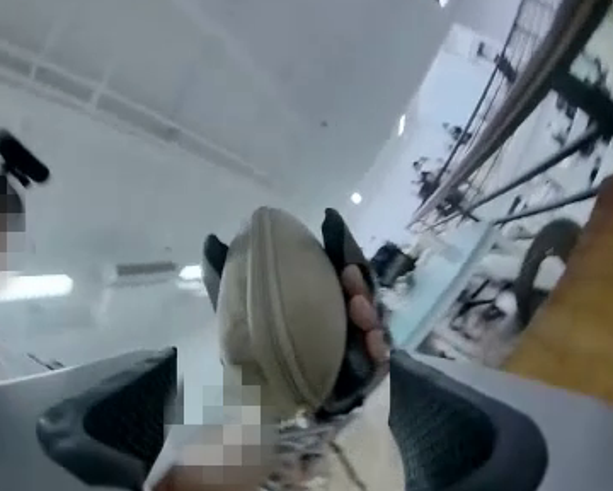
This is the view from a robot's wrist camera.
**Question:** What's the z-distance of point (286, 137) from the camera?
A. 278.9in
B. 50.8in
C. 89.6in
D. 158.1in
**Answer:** D

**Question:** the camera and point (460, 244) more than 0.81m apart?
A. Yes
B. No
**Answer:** A

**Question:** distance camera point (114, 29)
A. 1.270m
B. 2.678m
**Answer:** A

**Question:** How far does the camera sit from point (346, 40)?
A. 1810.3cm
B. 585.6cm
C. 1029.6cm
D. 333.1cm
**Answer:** D

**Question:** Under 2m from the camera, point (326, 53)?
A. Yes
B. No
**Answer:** B

